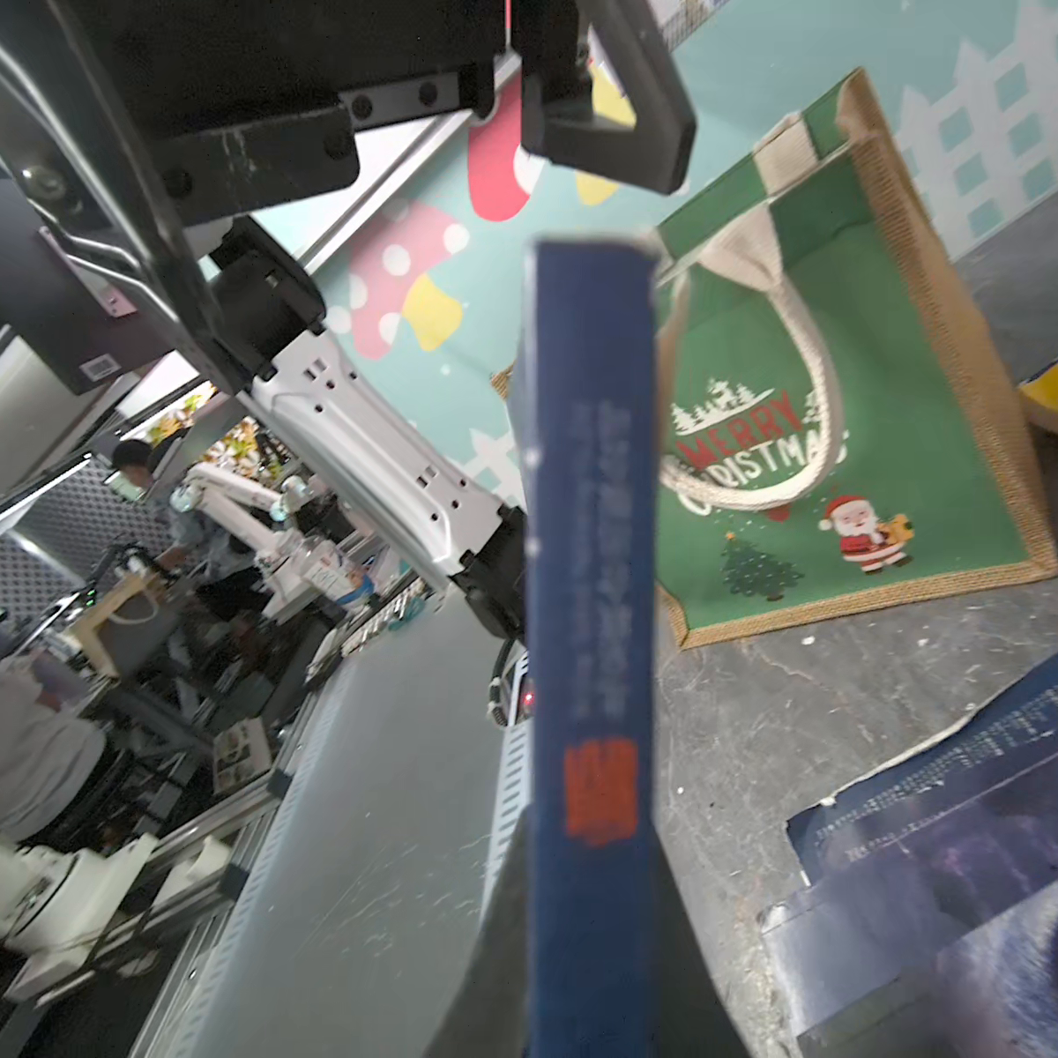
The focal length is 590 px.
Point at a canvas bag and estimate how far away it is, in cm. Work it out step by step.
Pixel: (848, 475)
Endpoints: (763, 140), (867, 609)
Size in pixels = √((867 - 763)² + (609 - 140)²) = 480 px
Real size ≈ 30.6 cm
Depth = focal length · real size / size in pixels = 590 · 30.6 / 480 = 37.6 cm
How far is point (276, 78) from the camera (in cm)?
14.4
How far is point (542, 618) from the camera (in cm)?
5.0
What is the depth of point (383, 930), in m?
0.465
